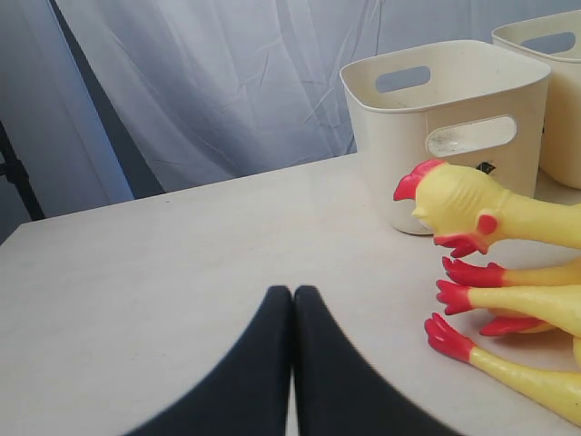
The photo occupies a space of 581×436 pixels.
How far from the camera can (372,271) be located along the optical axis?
44.0cm

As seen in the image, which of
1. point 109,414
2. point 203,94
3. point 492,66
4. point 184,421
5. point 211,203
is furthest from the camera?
point 203,94

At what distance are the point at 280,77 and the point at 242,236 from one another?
0.359 m

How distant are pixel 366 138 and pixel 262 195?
0.213 meters

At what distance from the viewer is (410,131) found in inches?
15.85

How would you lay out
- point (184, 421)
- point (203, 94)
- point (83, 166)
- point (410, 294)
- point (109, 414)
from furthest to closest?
point (83, 166) → point (203, 94) → point (410, 294) → point (109, 414) → point (184, 421)

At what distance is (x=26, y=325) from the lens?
0.476m

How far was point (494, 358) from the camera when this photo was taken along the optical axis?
0.305 m

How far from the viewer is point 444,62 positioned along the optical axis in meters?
0.599

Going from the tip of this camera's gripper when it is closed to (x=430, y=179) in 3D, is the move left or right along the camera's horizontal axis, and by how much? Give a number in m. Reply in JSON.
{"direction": "right", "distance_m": 0.090}

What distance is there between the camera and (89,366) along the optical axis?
403 millimetres

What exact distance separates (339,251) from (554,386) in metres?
0.239

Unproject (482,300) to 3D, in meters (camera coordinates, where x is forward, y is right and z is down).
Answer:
(0.302, 0.130, 0.069)

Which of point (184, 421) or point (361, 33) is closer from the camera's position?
point (184, 421)

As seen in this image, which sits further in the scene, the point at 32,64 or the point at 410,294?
the point at 32,64

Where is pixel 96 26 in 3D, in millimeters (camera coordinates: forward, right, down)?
(816, -348, -309)

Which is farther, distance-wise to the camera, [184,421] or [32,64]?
[32,64]

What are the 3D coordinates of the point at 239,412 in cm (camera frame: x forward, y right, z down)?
(6.3, -0.7, 3.0)

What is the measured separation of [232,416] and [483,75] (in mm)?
565

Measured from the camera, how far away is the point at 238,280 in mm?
470

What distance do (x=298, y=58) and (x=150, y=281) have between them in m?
0.460

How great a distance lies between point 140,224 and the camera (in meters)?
0.628

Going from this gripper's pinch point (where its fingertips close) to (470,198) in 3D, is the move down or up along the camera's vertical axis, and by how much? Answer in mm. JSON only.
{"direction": "up", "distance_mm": 31}

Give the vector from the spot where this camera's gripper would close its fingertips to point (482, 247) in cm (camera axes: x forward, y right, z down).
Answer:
(15.9, 11.8, -0.1)

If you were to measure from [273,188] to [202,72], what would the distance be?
299 millimetres

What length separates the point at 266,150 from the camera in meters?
0.879

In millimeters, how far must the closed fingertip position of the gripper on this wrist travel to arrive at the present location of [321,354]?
38
